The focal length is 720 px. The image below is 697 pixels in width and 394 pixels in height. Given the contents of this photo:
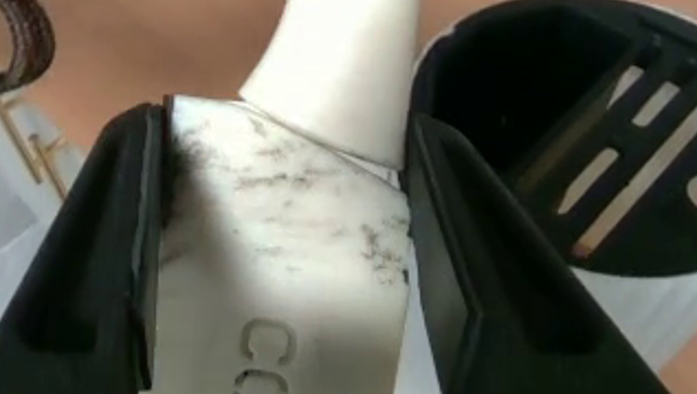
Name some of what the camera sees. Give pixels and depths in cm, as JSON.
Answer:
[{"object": "holder", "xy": [649, 302], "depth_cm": 27.1}, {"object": "spatula", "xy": [344, 1], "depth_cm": 12.1}]

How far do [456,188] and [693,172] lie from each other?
0.21 metres

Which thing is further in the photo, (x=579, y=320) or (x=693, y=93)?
(x=693, y=93)

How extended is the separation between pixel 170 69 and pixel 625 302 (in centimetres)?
44.7

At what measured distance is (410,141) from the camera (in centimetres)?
12.7

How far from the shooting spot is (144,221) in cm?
9.8

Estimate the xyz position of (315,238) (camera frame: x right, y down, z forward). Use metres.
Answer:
(-0.006, 0.007, 0.117)

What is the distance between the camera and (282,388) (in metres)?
0.12

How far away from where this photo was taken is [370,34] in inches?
4.78

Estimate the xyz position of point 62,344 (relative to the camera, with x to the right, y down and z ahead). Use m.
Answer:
(-0.033, 0.017, 0.081)

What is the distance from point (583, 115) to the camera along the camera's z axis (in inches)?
11.99

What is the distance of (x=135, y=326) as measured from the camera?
0.09 m

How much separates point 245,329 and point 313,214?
0.02m

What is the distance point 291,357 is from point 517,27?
9.97 inches

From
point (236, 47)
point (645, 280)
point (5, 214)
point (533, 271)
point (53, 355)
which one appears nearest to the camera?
point (53, 355)

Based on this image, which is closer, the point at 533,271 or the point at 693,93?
the point at 533,271

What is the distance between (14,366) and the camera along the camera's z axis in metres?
0.07

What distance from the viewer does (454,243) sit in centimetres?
10.1
